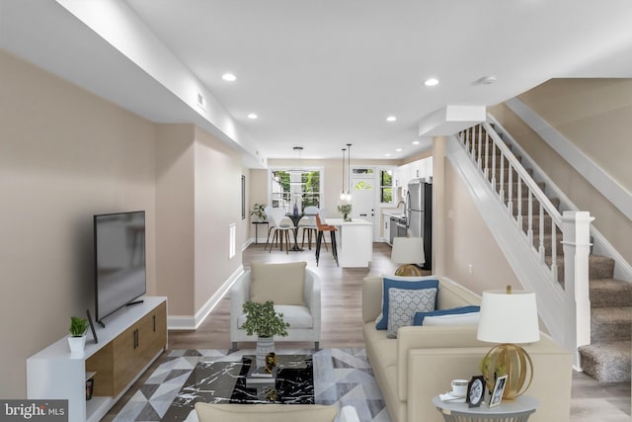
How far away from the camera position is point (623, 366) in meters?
3.20

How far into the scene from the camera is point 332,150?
9.69m

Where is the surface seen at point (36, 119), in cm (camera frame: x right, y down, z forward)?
(-177, -58, 250)

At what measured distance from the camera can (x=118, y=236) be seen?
320cm

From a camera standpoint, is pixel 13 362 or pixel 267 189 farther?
pixel 267 189

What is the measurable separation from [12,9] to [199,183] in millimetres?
3042

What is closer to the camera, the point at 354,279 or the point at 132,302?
the point at 132,302

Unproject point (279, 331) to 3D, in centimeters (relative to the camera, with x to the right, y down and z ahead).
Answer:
(-23, 77, 254)

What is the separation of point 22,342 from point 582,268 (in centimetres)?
422

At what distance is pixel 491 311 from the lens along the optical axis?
1.82m

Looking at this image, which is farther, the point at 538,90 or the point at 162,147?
the point at 538,90

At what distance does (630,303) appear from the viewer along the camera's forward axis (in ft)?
12.6

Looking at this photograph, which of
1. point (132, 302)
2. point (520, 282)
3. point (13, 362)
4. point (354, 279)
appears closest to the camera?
point (13, 362)

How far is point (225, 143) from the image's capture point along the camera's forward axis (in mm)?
6129

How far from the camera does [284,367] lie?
8.71 feet

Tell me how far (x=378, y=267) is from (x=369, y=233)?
708 mm

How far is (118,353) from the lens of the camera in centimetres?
280

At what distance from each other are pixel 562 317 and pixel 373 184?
8.54m

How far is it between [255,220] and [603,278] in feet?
29.9

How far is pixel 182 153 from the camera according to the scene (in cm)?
448

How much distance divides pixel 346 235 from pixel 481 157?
3.12m

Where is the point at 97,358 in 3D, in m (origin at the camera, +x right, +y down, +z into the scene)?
(-1.51, 1.01, 2.73)

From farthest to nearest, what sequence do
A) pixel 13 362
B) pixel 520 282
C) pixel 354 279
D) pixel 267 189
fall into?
pixel 267 189, pixel 354 279, pixel 520 282, pixel 13 362
